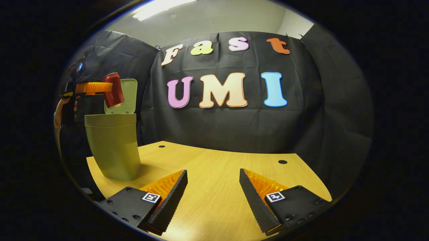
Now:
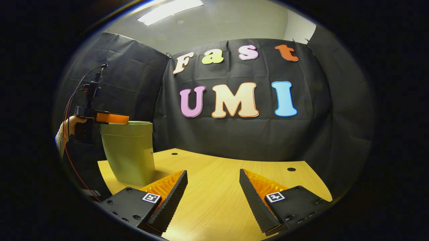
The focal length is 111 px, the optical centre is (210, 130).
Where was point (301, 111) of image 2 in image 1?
[291, 102]
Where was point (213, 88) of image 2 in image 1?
[201, 78]
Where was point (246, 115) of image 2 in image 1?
[234, 105]
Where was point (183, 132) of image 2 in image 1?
[170, 124]
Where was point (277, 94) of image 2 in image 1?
[266, 85]
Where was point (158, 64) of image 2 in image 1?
[147, 56]
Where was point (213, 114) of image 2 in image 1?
[201, 104]
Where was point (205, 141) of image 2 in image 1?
[192, 133]
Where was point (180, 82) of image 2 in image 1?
[167, 73]
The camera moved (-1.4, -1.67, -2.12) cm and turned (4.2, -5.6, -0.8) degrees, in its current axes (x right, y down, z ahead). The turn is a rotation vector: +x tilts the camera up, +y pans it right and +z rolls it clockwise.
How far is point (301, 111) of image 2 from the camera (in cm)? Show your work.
In image 1: (291, 102)
Lens distortion: too large to triangulate
Depth ≈ 52.9 cm
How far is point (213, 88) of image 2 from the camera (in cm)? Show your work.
In image 1: (201, 78)
Lens distortion: too large to triangulate
Depth ≈ 82.2 cm
